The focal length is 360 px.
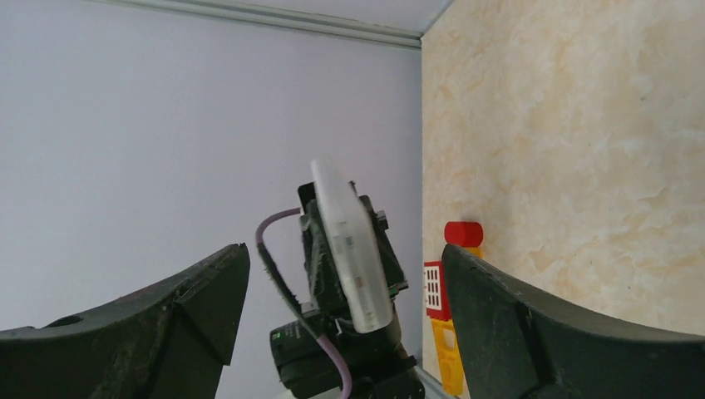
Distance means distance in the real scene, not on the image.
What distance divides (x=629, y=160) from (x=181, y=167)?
0.698 m

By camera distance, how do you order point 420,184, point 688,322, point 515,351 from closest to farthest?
point 515,351
point 688,322
point 420,184

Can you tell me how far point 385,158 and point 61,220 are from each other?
634 millimetres

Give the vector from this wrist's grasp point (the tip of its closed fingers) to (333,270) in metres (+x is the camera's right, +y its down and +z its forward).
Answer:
(-0.008, 0.024, 0.083)

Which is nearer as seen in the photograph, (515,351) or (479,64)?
(515,351)

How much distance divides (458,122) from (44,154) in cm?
74.4

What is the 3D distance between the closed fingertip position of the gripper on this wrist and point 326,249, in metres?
0.076

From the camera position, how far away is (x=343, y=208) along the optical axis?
13.9 centimetres

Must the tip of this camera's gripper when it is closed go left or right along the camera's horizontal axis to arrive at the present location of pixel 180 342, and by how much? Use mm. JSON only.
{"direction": "left", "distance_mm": 39}

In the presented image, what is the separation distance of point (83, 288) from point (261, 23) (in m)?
0.619

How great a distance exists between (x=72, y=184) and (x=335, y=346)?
2.015ft

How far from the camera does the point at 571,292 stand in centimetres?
39.2

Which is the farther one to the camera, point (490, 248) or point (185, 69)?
point (185, 69)

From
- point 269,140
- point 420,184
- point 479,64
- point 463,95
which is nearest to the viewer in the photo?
point 479,64

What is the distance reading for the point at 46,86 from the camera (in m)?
0.650

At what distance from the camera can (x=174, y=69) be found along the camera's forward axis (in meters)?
0.709

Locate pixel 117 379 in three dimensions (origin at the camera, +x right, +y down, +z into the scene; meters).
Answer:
(-0.044, 0.033, 0.066)

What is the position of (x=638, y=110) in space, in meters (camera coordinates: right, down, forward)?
(0.266, -0.085, 0.330)

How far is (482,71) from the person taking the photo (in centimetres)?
56.8

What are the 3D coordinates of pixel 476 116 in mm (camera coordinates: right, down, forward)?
(201, -138, 580)

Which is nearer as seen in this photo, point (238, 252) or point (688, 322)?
point (238, 252)

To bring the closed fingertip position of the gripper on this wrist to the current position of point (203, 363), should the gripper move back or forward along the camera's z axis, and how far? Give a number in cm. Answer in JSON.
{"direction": "back", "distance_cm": 4.5}

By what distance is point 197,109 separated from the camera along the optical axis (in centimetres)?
71.5

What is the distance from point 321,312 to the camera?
0.254 m

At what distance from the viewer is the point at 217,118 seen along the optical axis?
723mm

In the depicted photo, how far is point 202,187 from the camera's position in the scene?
0.705 m

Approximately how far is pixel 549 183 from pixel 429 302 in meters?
0.307
